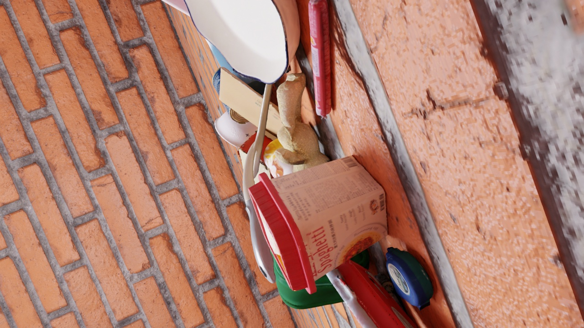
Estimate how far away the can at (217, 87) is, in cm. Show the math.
Edges: (215, 72), (243, 123)
Real span ≈ 12.1 cm
Apparent span = √((243 − 215)² + (123 − 72)²) = 58 px
Focal length ≈ 420 px
Distance from the camera = focal length × real span ÷ apparent span = 420 × 12.1 ÷ 58 = 87.6 cm
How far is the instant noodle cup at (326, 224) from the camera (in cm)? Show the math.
Edges: (261, 173), (312, 293)
Real span ≈ 14.4 cm
Apparent span = √((312 − 261)² + (293 − 173)²) = 130 px
Distance from the camera = focal length × real span ÷ apparent span = 420 × 14.4 ÷ 130 = 46.5 cm
